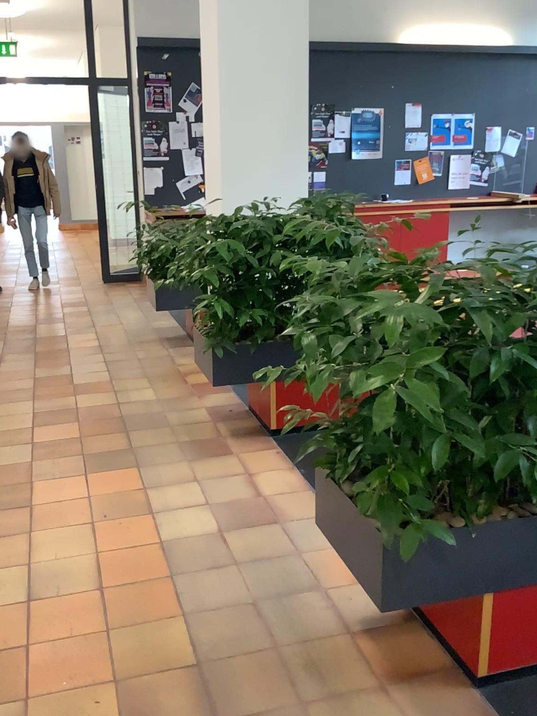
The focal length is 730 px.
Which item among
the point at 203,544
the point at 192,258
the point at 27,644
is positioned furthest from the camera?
the point at 192,258

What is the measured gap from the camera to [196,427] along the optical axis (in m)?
4.15

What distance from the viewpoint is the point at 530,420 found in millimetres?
1941

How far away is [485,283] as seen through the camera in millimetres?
1969

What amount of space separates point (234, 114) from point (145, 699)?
3.45 metres

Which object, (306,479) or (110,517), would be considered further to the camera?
(306,479)

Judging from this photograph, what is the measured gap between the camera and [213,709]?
2.07 m

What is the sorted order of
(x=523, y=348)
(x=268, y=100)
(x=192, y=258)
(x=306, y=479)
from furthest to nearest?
(x=268, y=100), (x=192, y=258), (x=306, y=479), (x=523, y=348)

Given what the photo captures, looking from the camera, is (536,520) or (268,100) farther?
(268,100)

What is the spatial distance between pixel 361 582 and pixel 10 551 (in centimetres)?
152

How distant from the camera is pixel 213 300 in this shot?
3714 millimetres

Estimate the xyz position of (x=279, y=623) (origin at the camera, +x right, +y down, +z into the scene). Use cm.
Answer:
(3, 87, 244)

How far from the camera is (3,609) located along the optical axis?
251 centimetres

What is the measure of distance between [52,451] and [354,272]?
2.37 metres

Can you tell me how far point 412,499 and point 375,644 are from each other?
27.3 inches

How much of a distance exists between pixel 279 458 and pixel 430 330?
209cm

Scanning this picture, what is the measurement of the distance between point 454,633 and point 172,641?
0.87 m

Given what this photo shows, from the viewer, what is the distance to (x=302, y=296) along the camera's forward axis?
208cm

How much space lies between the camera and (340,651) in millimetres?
2297

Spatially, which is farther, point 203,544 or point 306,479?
point 306,479

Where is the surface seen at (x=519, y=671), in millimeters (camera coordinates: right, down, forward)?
(746, 931, 2238)

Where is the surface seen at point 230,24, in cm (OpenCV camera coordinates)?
(-23, -202, 436)

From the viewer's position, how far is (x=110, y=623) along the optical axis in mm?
2440
